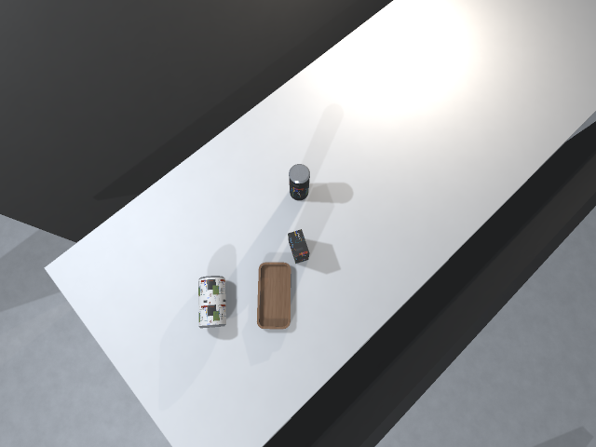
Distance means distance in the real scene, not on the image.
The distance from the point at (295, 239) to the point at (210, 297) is 9.8 in.
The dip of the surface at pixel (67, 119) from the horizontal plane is 90°.
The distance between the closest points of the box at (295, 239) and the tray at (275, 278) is 0.7 in.
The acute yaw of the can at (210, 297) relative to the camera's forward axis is 5°.
